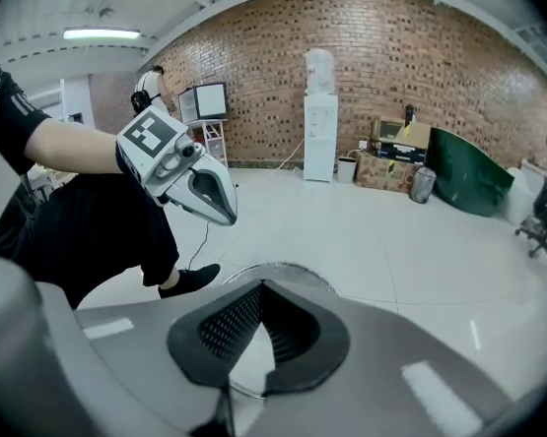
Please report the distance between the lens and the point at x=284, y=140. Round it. roughly 1.8 meters
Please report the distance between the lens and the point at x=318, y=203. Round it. roughly 1.1 meters
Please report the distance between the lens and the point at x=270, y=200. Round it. roughly 1.2 meters
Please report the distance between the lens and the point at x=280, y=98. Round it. roughly 1.5 meters
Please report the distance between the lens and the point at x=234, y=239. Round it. roughly 0.8 meters
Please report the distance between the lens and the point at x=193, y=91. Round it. roughly 1.3 meters
